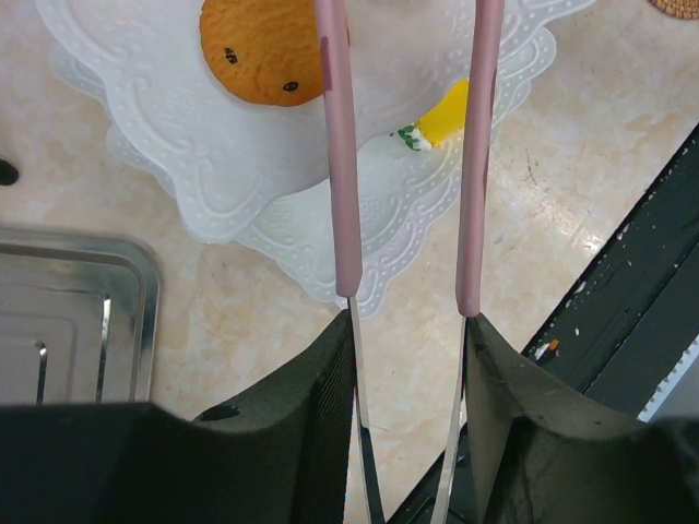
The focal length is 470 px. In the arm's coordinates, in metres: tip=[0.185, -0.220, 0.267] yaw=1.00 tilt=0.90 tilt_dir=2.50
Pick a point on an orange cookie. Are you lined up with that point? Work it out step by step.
Orange cookie: at (260, 49)
Going straight down, the gripper lands at: (386, 293)
Offset right in the image ≈ -0.045 m
Offset up in the image ≈ 0.081 m
Image right, in the arm's axes = (cos(yaw), sin(yaw)) = (cos(1.00), sin(1.00)) = (0.540, 0.841)
Image up, in the arm's axes = (-sin(yaw), cos(yaw)) = (-0.841, 0.540)
Move = offset right × image right + offset up × image up = -0.045 × (0.540, 0.841) + 0.081 × (-0.841, 0.540) = (-0.092, 0.006) m
Target = tip + move = (0.185, -0.220) + (-0.092, 0.006) = (0.093, -0.214) m
Length of the move = √((-0.092)² + 0.006²) = 0.092 m
Lined up (within 0.02 m)? 0.092 ≥ 0.02, so no
